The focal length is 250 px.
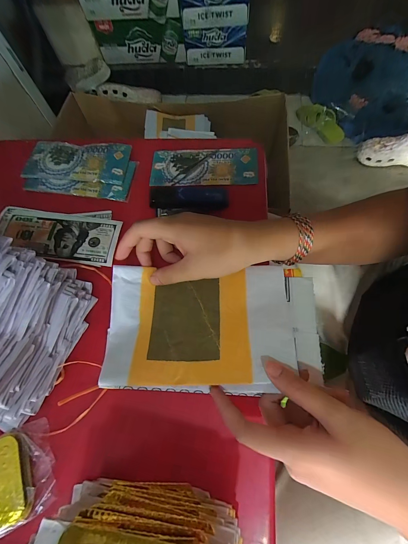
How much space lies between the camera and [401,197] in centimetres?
28.7

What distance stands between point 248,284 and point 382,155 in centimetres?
95.8

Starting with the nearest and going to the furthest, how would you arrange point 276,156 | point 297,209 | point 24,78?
point 276,156 → point 24,78 → point 297,209

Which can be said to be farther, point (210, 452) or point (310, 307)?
point (310, 307)

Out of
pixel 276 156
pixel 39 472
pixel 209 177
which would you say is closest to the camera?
pixel 39 472

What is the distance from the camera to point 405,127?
3.209 ft

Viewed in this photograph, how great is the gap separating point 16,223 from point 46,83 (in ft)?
4.630

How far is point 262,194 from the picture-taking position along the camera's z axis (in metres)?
0.317

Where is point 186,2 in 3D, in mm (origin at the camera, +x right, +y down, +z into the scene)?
(-61, -924, 861)

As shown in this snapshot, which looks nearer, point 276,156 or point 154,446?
point 154,446

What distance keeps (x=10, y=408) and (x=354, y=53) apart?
142.7 centimetres

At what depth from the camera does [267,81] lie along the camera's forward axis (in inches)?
40.94

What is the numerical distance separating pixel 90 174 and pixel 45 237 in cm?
10.4

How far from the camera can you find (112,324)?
26.3 cm

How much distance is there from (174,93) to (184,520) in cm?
140.3

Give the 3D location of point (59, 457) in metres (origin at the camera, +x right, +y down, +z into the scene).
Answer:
(-0.135, 0.173, 0.234)

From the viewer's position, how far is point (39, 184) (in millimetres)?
347

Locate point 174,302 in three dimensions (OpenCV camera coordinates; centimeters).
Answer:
(-3.2, 3.3, 27.3)

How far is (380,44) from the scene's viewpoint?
3.153 feet

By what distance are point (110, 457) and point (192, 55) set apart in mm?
1313

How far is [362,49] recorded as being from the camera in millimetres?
964

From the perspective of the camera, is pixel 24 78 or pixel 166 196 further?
pixel 24 78

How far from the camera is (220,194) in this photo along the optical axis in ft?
0.992
